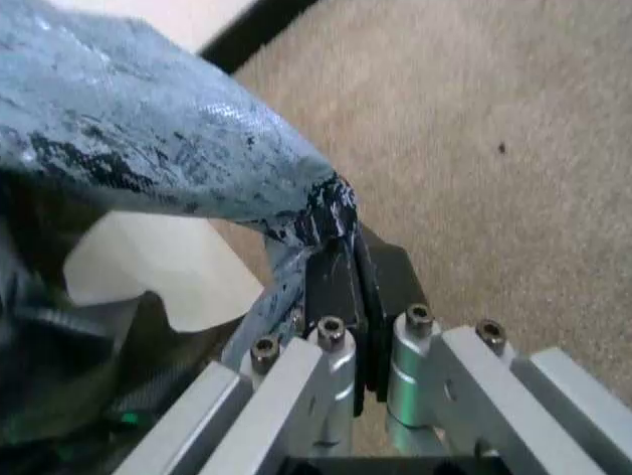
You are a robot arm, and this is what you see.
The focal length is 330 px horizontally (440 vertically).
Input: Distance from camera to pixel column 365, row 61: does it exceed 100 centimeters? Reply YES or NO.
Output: NO
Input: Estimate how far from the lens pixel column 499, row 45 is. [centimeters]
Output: around 33.0 centimeters
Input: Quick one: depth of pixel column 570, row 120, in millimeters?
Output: around 278 millimeters
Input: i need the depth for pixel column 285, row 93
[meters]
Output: around 0.455 meters
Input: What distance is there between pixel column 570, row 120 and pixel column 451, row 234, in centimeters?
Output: around 12.2 centimeters
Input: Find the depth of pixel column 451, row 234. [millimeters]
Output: around 292 millimeters
